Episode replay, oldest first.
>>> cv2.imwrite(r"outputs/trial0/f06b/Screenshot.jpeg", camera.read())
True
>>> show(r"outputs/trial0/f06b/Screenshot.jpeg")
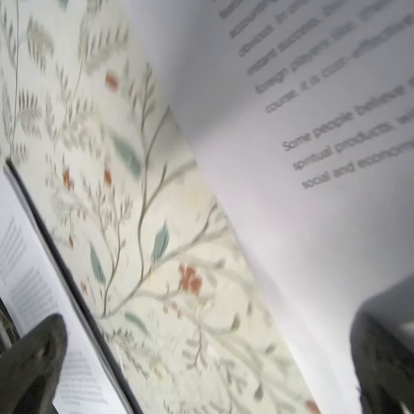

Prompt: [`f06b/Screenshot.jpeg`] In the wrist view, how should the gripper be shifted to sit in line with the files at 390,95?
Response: 4.6cm to the right and 7.0cm up should do it.

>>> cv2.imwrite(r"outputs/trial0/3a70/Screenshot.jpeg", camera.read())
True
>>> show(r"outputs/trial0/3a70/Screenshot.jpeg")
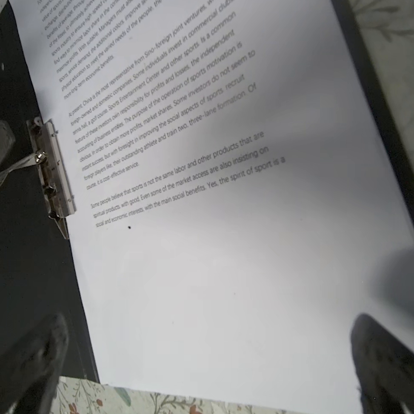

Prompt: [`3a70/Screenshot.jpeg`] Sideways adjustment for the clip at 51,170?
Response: I'd say 12.4cm to the left.

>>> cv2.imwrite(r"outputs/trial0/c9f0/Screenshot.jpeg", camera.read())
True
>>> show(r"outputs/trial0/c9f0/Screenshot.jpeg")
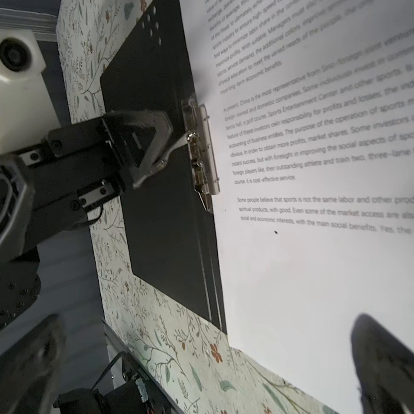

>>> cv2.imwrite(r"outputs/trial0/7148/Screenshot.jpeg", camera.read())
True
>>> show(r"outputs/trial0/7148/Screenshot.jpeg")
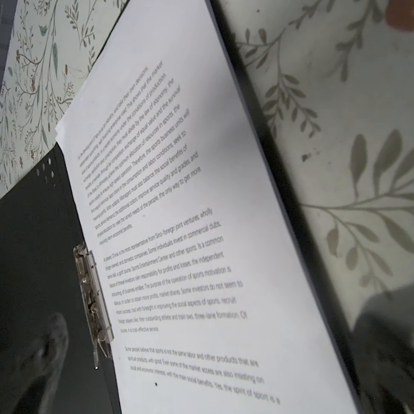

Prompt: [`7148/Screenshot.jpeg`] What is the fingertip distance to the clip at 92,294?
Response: It measures 19.5cm.

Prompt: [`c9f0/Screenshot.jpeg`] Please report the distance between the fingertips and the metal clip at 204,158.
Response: Around 16.9cm to the metal clip at 204,158.

